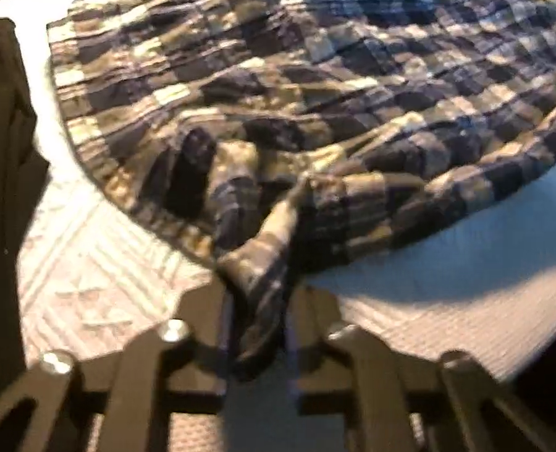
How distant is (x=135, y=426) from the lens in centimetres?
5.4

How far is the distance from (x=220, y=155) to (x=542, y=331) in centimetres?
15.1

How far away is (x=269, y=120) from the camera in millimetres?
159

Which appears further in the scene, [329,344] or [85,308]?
[85,308]

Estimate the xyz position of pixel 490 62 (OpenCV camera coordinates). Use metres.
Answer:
(0.157, -0.111, 0.226)

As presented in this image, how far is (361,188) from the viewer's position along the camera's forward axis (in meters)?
0.136

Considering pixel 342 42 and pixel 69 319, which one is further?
pixel 342 42

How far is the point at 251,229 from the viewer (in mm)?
121

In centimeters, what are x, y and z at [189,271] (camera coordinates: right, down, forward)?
(-3.0, 1.6, 12.9)

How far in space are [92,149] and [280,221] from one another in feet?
0.316

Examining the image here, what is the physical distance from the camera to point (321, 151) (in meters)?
0.161

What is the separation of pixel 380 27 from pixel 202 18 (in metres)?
0.121

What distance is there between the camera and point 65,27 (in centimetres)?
18.8

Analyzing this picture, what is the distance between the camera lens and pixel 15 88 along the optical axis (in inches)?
6.10

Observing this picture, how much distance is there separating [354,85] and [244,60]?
0.063m

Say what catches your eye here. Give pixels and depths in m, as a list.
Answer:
- white-covered table [473, 298]: 0.135 m
- plaid pants [319, 63]: 0.204 m

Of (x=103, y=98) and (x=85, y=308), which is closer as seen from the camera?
(x=85, y=308)

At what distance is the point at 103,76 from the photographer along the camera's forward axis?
0.589 ft
